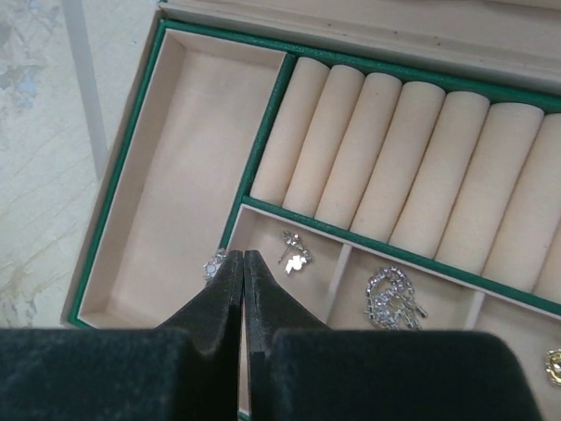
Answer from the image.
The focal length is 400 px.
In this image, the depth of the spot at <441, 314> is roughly 16 cm.
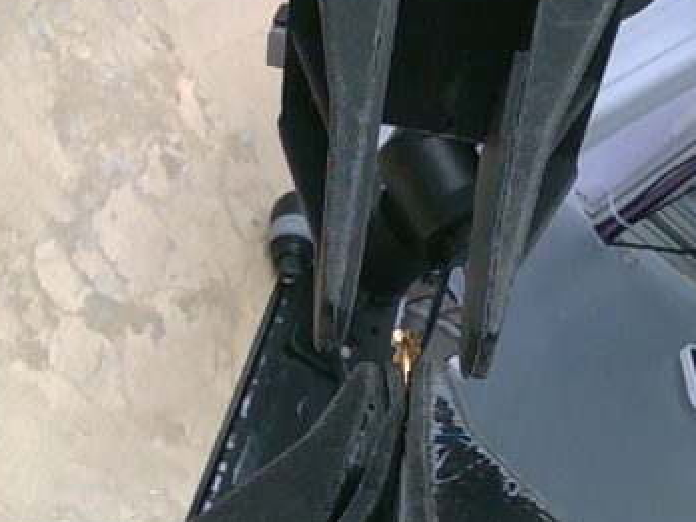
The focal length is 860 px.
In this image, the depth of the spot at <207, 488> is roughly 47 cm.
